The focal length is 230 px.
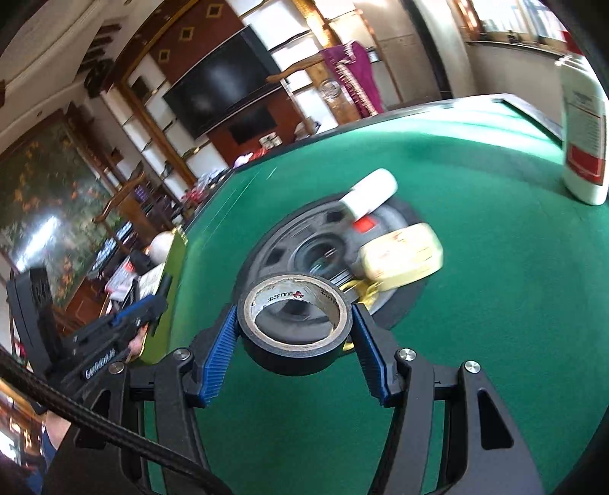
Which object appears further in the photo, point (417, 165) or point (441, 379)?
point (417, 165)

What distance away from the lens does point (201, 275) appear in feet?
1.198

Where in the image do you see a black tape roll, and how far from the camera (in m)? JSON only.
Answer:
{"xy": [293, 324], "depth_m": 0.210}

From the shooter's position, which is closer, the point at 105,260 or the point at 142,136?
the point at 105,260

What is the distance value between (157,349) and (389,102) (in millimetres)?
2134

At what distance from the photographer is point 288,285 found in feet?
0.423

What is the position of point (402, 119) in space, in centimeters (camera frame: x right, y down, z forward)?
(24.3, -29.0, 42.0)

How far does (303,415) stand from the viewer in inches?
5.66

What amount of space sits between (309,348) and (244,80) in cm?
224.6

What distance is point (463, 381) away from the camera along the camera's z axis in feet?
0.180

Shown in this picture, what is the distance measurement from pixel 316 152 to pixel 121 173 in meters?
3.372

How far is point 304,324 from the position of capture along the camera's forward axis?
20.4cm

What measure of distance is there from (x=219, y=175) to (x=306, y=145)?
2.215m

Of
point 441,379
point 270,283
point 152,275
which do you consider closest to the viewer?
point 441,379

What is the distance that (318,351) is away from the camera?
0.304 ft

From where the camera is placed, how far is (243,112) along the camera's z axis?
2.002 m

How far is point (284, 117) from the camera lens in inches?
78.02

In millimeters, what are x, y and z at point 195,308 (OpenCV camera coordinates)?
(-137, 83, 308)
